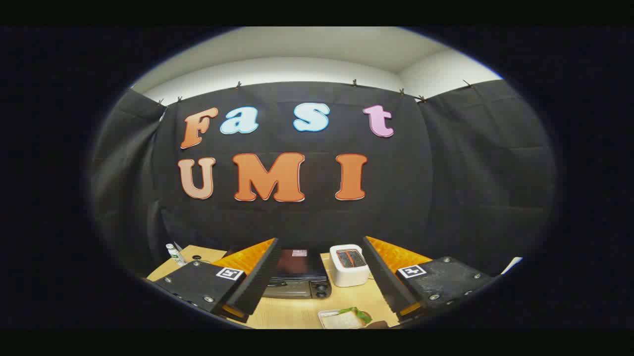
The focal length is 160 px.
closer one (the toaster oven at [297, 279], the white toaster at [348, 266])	The toaster oven
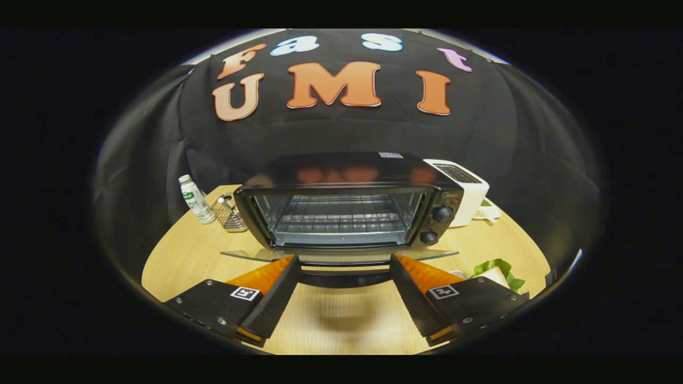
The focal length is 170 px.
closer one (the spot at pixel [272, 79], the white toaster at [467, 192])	The white toaster at [467, 192]
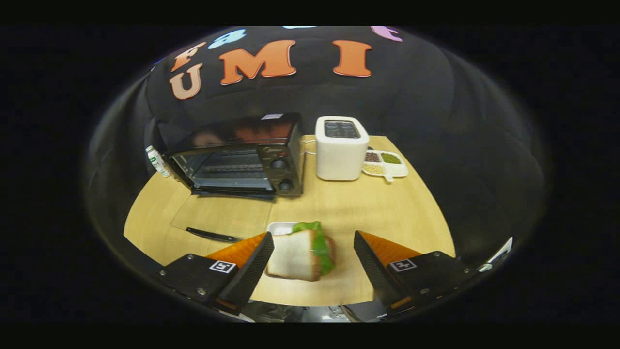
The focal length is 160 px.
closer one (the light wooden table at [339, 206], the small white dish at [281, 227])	The small white dish
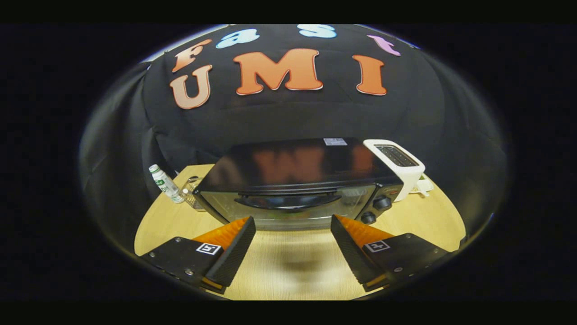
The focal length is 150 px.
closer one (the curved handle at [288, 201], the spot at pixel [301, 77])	The curved handle at [288, 201]
